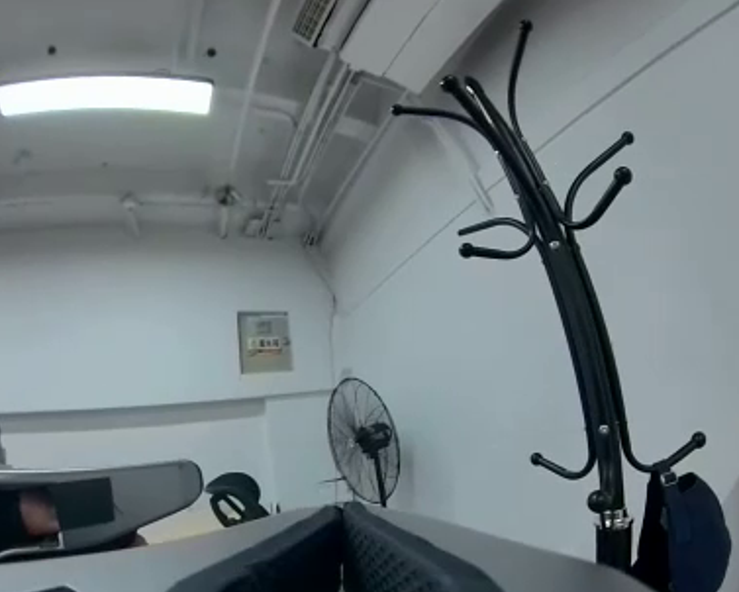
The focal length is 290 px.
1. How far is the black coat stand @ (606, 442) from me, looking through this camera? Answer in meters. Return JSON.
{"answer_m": 0.31}
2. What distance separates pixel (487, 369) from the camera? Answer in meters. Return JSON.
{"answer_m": 1.48}
